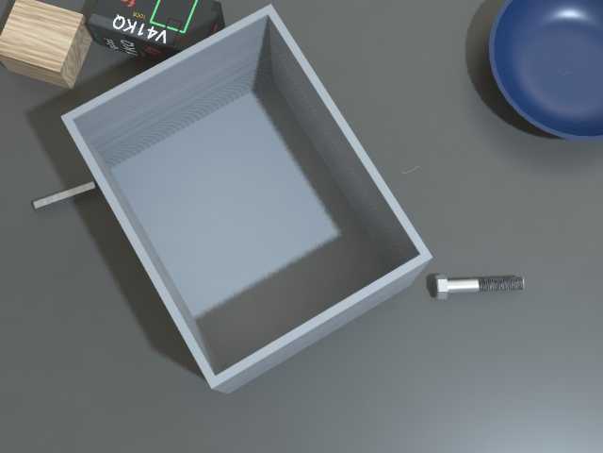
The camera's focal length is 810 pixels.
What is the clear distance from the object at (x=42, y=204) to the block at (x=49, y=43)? 6.3 centimeters
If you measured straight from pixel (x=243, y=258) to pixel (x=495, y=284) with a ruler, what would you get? 14.9 centimeters
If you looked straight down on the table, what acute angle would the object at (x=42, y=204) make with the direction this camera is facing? 69 degrees
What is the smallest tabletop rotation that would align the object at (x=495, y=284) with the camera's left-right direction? 3 degrees
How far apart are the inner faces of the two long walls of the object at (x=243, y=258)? 11.5 centimeters
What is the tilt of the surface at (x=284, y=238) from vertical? 90 degrees
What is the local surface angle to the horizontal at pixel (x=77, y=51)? 90 degrees
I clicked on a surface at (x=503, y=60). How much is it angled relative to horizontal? 44 degrees
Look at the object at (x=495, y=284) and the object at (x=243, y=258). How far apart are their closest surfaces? 1.5 centimeters
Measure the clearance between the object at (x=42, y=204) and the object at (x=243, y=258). 0.7 centimeters
